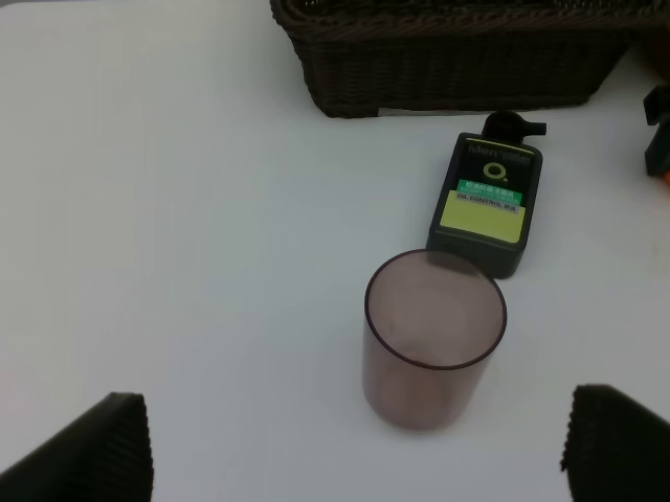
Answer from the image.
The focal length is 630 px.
- camera depth of the purplish cup at pixel 431,350: 15.4 inches
- farther from lens, the point at 99,145 or the point at 216,367: the point at 99,145
- Euclidean distance the point at 99,145 to the purplish cup at pixel 431,350: 12.3 inches
- the point at 253,453 or the point at 357,48 farther away: the point at 357,48
